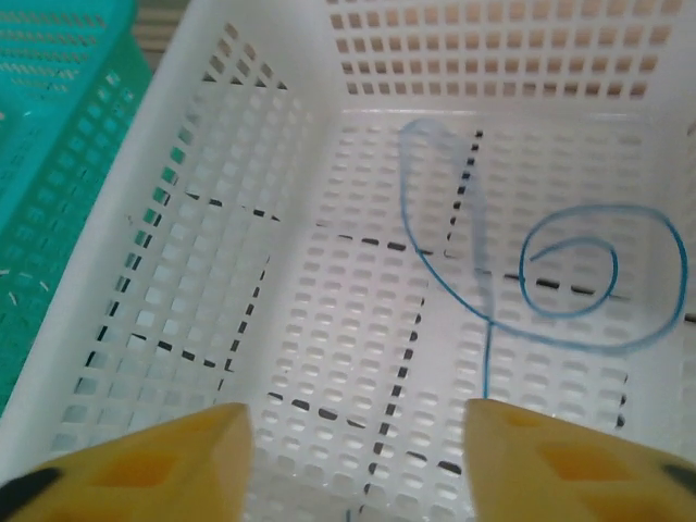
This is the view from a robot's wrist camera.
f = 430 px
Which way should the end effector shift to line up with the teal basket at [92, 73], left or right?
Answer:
left
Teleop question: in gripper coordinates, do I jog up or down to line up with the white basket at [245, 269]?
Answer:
down
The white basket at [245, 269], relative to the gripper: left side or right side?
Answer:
left
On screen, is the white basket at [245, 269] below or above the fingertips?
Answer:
above
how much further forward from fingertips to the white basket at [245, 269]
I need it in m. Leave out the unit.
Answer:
0.140
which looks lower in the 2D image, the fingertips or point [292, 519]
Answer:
point [292, 519]
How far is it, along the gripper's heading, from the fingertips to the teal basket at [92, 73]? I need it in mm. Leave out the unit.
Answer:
163
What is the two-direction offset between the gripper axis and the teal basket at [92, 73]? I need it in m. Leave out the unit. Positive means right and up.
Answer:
-0.129, 0.064
